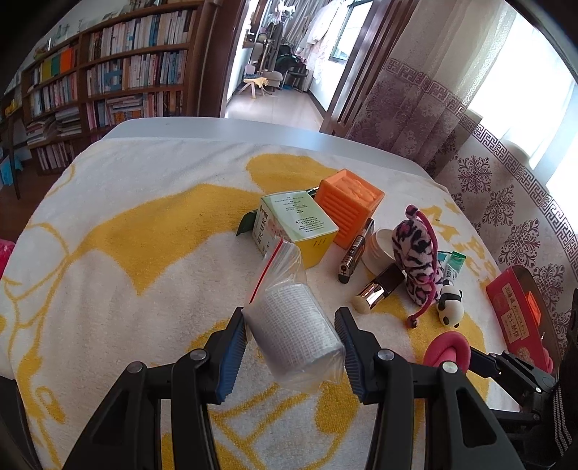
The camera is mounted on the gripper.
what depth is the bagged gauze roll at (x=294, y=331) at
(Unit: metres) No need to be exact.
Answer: 0.09 metres.
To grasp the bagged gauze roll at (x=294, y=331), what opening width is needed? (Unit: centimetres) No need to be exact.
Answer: Roughly 3 centimetres.
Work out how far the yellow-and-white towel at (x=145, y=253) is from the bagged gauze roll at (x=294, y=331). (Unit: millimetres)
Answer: About 141 millimetres.
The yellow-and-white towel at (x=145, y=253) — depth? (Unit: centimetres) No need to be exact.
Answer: Around 15 centimetres.
